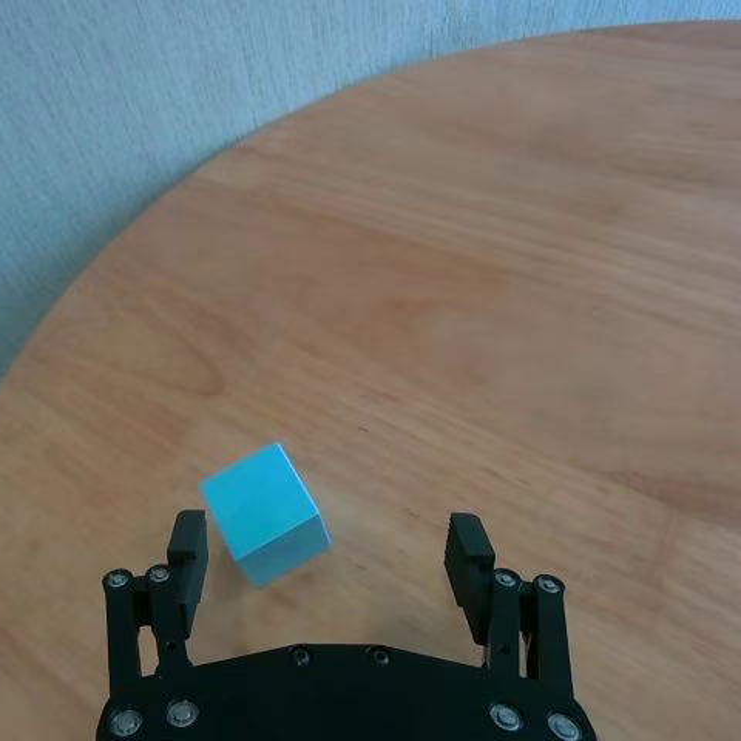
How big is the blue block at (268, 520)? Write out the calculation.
Actual span ≈ 4.0 cm
Edges: (237, 464), (294, 566)
Apparent span = sqrt((294 - 237)^2 + (566 - 464)^2) = 117 px
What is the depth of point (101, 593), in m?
0.214
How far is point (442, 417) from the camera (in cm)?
23.0
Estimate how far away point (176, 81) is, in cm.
31.6
